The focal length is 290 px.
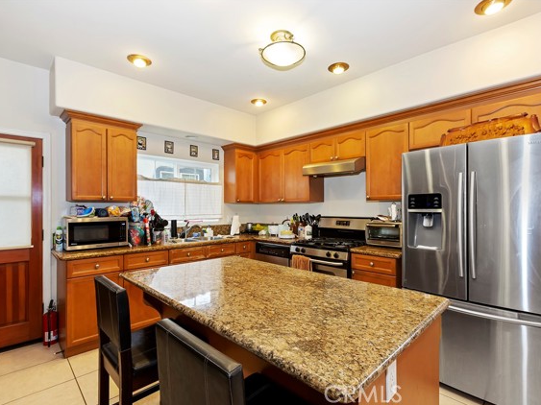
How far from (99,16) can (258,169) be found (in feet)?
9.10

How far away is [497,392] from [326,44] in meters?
2.93

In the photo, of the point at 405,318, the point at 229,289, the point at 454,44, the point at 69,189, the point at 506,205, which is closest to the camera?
the point at 405,318

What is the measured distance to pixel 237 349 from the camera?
129cm

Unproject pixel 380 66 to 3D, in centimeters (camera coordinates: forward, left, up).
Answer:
(294, -112, 139)

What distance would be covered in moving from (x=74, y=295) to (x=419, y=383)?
9.23ft

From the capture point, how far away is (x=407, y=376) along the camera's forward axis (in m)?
1.08

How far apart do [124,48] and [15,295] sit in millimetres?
2628

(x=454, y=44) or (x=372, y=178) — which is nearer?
(x=454, y=44)

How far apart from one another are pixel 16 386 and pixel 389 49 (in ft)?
13.7

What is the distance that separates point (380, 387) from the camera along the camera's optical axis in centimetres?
91

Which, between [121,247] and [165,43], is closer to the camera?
[165,43]

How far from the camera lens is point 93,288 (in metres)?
2.73

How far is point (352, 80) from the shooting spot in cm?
325

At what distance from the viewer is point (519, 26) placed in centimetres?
219

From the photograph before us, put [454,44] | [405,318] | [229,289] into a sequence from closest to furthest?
1. [405,318]
2. [229,289]
3. [454,44]

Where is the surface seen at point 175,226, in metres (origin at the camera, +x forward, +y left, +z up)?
(3.79, 1.25, -0.32)

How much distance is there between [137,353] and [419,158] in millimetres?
2392

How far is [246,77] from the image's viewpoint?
124 inches

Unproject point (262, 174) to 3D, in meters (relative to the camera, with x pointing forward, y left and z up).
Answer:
(4.50, 0.12, 0.44)

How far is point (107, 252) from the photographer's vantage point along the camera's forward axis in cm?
281

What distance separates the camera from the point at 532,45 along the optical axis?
2.13m

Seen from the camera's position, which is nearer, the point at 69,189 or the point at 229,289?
the point at 229,289
